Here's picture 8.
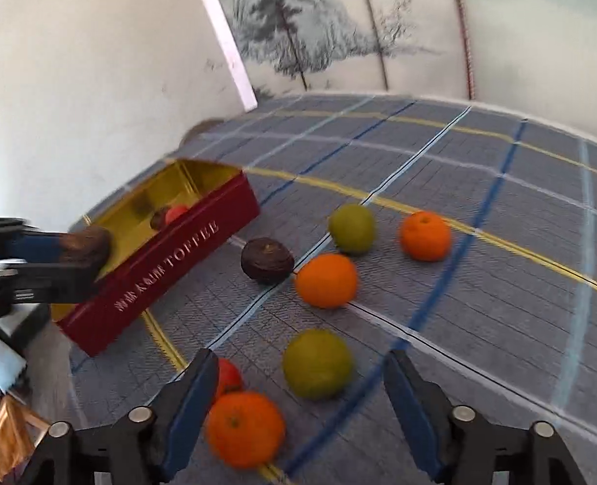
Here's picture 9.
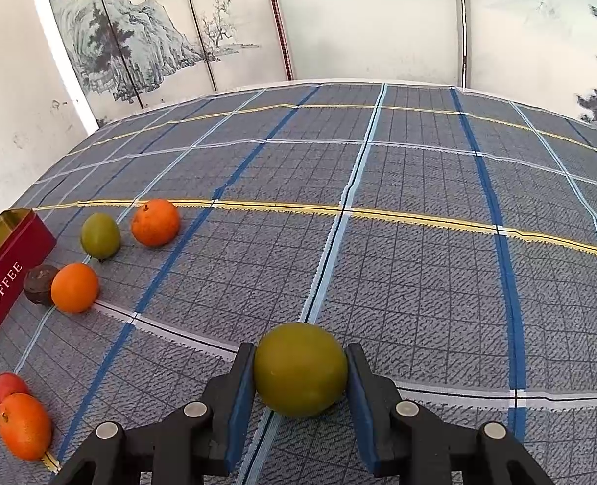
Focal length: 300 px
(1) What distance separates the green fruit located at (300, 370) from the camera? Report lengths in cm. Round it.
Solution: 10 cm
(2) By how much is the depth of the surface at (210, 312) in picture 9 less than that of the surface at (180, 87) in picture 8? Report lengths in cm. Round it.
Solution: 142 cm
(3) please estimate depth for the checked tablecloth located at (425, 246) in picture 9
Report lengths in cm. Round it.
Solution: 17 cm
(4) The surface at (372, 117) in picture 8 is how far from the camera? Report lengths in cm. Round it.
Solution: 46 cm
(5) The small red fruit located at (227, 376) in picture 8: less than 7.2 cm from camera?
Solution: no
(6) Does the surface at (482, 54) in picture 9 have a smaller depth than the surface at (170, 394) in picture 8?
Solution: no
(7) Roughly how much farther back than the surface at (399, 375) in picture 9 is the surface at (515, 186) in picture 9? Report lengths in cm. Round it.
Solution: 8 cm
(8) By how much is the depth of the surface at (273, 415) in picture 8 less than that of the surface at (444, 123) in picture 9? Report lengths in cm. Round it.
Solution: 16 cm
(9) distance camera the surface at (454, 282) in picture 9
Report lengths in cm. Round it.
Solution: 14 cm
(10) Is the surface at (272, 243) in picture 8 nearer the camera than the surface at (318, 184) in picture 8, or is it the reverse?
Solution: the surface at (272, 243) in picture 8
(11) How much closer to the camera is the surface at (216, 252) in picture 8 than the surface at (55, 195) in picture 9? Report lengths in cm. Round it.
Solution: 10 cm
